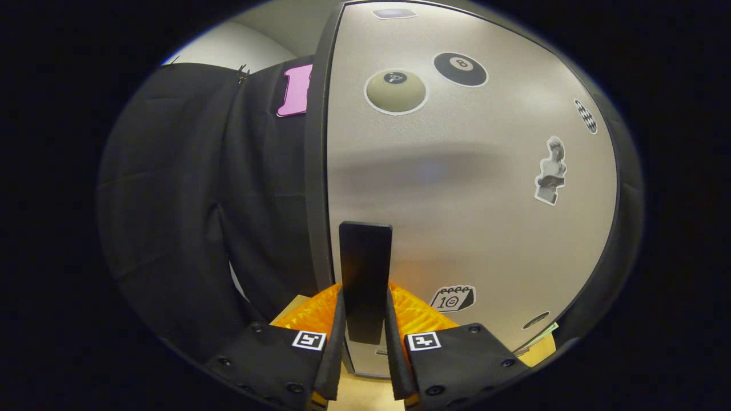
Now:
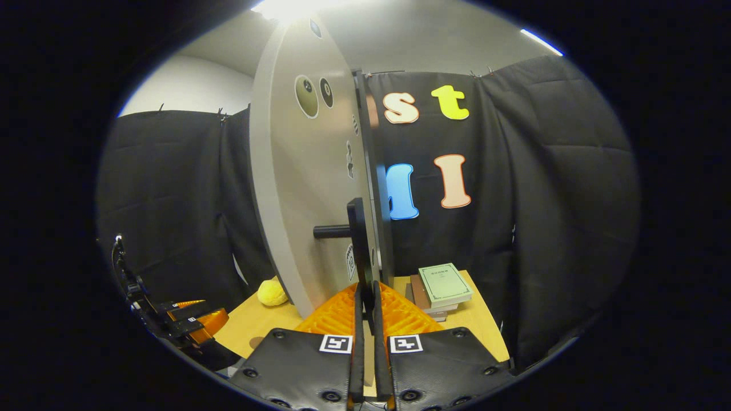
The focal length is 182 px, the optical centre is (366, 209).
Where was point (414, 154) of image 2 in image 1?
hidden
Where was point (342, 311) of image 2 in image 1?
on the gripper
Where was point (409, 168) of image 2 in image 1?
hidden
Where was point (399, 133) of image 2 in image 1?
hidden
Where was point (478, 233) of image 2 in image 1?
hidden
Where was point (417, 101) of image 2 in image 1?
hidden
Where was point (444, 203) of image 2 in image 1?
hidden
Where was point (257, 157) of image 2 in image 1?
moved
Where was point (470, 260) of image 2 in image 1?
hidden
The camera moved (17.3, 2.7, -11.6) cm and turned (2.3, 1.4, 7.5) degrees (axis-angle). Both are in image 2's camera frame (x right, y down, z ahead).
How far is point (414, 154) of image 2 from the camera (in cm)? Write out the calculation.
Same point in image 1: hidden, so can't triangulate
Depth by eye: about 85.5 cm
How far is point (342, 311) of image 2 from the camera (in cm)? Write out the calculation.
Same point in image 1: it moves with the camera, so can't triangulate
Depth by eye: about 9.2 cm
